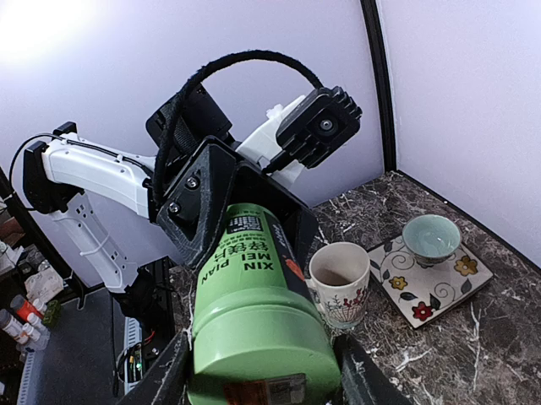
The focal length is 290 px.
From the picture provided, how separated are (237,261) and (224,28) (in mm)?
600

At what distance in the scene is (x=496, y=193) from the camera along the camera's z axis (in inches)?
19.16

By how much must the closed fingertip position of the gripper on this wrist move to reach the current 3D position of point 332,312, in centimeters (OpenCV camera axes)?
(11.2, 12.4, 34.2)

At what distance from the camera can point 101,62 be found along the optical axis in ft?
1.625

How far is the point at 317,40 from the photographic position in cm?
62.1

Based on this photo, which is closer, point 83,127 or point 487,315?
point 487,315

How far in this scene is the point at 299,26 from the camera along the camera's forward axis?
59.3 cm

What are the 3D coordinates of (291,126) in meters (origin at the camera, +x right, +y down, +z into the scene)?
(0.018, -0.048, 0.176)

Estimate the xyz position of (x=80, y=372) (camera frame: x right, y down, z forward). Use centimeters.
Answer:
(-41.3, 38.5, 49.0)

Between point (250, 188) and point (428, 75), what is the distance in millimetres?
607

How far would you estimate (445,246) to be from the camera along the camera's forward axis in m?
0.476

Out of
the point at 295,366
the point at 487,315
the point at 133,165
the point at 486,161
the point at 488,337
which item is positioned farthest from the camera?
the point at 486,161

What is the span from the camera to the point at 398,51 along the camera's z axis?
611mm

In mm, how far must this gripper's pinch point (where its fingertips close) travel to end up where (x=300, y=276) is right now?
33

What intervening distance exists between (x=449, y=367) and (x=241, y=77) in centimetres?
69.8

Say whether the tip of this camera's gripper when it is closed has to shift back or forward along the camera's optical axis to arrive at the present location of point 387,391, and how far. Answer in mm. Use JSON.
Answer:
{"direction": "back", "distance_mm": 37}

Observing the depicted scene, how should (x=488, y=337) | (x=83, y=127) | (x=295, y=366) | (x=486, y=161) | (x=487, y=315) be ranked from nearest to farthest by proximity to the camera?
(x=295, y=366) → (x=488, y=337) → (x=487, y=315) → (x=486, y=161) → (x=83, y=127)

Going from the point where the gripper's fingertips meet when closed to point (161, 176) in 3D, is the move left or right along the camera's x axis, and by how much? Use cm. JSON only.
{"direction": "left", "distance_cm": 6.7}

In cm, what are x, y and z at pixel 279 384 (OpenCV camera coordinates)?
(0.5, 5.6, 7.7)

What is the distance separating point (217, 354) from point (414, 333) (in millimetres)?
468

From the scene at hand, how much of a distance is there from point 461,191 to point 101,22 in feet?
2.970

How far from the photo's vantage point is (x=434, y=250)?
1.602 ft

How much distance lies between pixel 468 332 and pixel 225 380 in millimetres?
492

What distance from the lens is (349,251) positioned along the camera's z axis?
0.446 m

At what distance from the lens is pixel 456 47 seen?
44.1 centimetres

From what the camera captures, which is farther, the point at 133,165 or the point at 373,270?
the point at 373,270

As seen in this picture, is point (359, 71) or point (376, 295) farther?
point (359, 71)
